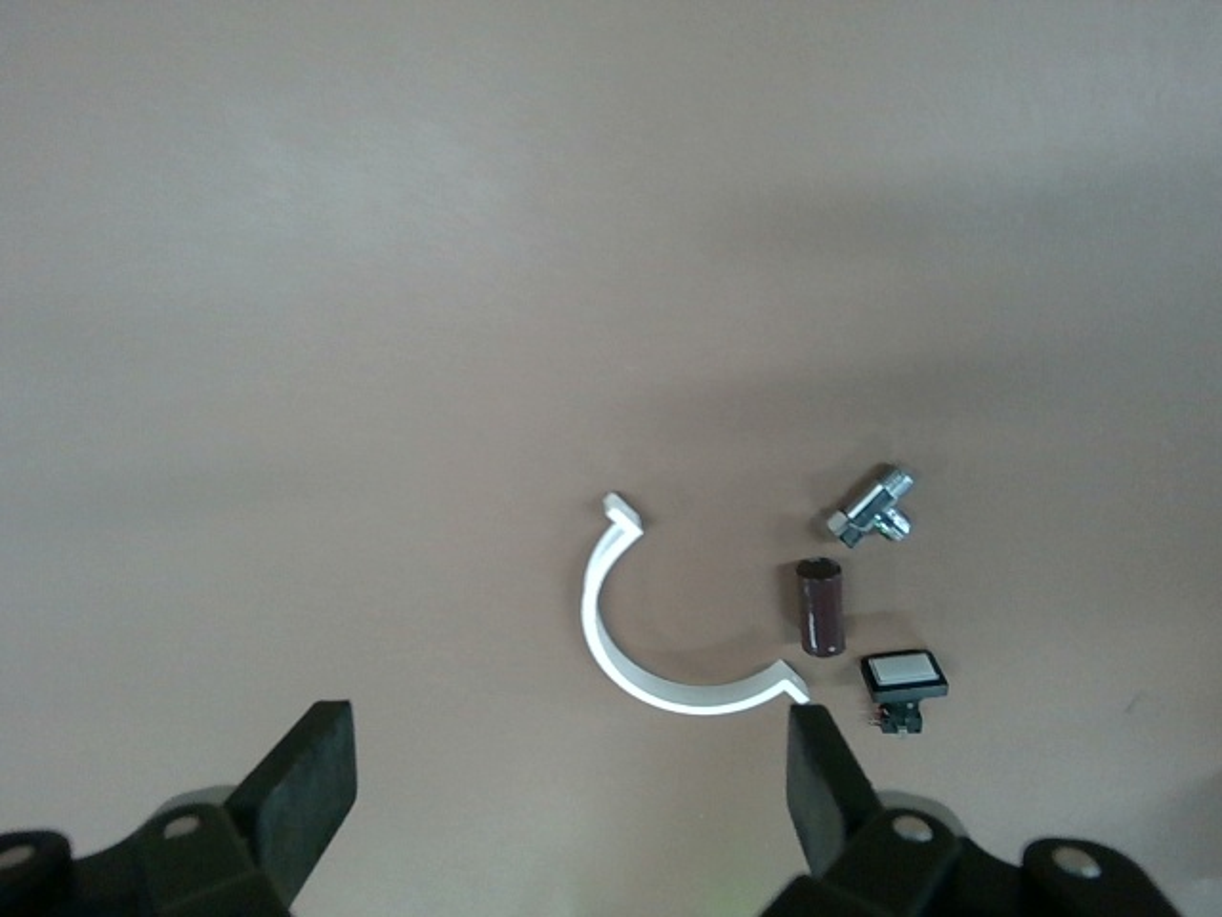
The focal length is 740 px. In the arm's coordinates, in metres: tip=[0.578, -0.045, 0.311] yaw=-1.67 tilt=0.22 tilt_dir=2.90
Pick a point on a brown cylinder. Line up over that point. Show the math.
Brown cylinder: pixel (816, 572)
Going straight down, the gripper lands at: (615, 411)
Error right in the picture ≈ 0.129 m
Error up in the picture ≈ -0.106 m
Picture right, in the arm's axes = (cos(yaw), sin(yaw)) = (cos(-1.67), sin(-1.67)) = (-0.099, -0.995)
Picture up, in the arm's axes = (-sin(yaw), cos(yaw)) = (0.995, -0.099)
Move = error right × picture right + error up × picture up = 0.129 × (-0.099, -0.995) + (-0.106) × (0.995, -0.099) = (-0.118, -0.118) m
New position = tip + move = (0.578, -0.045) + (-0.118, -0.118) = (0.460, -0.163) m
Distance to move = √((-0.118)² + (-0.118)²) = 0.167 m
Lined up before the move (within 0.02 m)? 0.167 ≥ 0.02, so no
